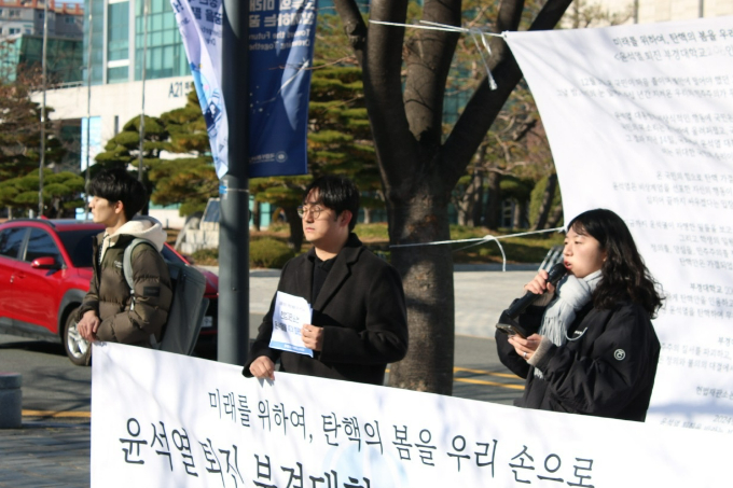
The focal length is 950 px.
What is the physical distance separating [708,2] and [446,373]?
4055 centimetres

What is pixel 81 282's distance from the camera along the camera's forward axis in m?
10.4

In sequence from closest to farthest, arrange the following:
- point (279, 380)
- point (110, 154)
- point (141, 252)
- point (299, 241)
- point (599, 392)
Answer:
point (599, 392) < point (279, 380) < point (141, 252) < point (299, 241) < point (110, 154)

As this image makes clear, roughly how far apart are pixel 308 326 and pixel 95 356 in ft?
5.58

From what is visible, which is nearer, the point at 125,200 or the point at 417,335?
the point at 125,200

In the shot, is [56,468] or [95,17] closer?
[56,468]

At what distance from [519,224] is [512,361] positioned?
5348 cm

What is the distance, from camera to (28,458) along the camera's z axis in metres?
6.04

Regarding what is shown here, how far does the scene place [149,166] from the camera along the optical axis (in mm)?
36865

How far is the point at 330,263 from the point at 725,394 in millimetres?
1692

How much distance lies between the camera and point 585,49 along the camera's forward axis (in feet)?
12.9

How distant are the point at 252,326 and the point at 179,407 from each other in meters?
10.3

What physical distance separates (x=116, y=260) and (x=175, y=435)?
94cm

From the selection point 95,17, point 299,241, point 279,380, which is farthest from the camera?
point 95,17

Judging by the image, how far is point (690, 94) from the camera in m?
3.76

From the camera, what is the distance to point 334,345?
3584 mm

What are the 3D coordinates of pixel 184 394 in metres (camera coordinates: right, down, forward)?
(-0.81, 0.68, 4.25)

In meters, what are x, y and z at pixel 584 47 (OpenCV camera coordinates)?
(0.91, -0.82, 3.95)

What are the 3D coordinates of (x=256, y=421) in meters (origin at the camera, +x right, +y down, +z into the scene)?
(-0.45, 0.73, 3.90)

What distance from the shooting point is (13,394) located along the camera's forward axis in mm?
7018

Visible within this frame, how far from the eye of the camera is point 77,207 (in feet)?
136

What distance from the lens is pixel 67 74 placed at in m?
65.2

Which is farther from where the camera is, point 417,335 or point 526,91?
point 526,91
